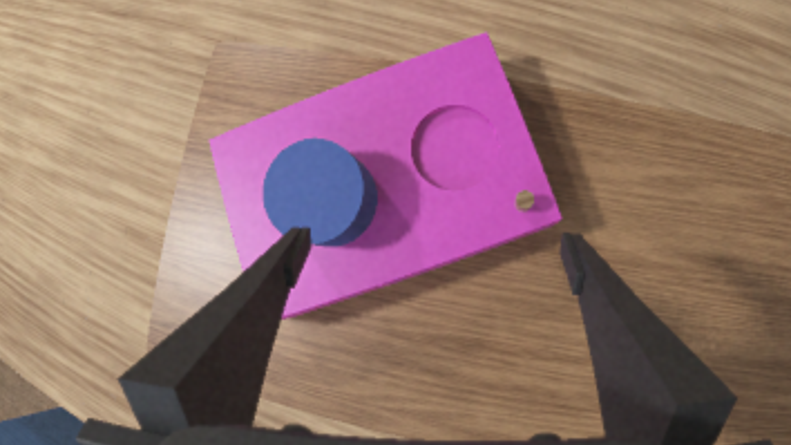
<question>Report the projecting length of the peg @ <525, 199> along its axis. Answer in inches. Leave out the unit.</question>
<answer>0.5</answer>
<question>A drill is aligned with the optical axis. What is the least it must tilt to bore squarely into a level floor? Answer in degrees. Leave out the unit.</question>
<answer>11</answer>
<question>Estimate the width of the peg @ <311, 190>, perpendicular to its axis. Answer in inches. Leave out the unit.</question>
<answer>1.8</answer>
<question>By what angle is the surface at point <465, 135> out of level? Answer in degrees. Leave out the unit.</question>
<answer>0</answer>
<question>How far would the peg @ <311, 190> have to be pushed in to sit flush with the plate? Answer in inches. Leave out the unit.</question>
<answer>1.2</answer>
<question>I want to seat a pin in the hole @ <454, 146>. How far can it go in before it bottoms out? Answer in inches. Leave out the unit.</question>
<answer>0.2</answer>
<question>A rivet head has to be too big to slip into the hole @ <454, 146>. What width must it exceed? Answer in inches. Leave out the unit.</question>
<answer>1.6</answer>
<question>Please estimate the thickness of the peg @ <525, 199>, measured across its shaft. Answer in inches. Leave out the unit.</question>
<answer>0.3</answer>
